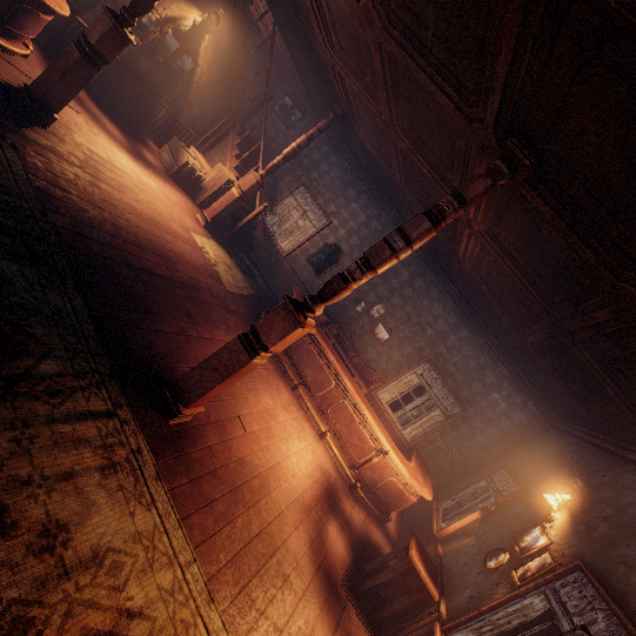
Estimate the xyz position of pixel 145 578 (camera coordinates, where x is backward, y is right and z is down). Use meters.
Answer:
(-2.44, -1.14, 1.72)

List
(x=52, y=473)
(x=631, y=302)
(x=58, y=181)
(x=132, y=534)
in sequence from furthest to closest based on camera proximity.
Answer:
(x=58, y=181)
(x=631, y=302)
(x=132, y=534)
(x=52, y=473)

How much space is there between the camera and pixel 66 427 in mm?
2600

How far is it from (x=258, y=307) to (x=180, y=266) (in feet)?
8.45

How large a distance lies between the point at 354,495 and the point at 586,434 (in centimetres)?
419

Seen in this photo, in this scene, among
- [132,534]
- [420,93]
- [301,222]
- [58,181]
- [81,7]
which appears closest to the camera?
[132,534]

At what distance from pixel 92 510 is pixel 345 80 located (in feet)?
22.9

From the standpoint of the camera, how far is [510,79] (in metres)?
2.72

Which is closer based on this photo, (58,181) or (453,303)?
(58,181)

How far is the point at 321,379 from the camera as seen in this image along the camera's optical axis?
277 inches

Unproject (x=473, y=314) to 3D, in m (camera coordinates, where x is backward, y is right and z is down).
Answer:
(-9.05, 3.71, -0.08)

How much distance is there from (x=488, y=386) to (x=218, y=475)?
7.11m

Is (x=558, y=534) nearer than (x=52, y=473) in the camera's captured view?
No

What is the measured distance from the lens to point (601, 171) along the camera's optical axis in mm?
2498

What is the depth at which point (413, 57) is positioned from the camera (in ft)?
12.5

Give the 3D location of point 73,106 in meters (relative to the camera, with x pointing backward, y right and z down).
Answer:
(-6.25, -4.07, -3.51)

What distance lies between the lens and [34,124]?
191 inches

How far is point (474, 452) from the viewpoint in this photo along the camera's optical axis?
8.71m

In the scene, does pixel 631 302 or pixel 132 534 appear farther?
pixel 631 302

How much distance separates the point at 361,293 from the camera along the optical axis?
32.8 feet

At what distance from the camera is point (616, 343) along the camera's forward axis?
3774mm

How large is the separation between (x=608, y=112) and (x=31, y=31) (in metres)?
7.26

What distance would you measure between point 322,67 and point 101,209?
505 centimetres
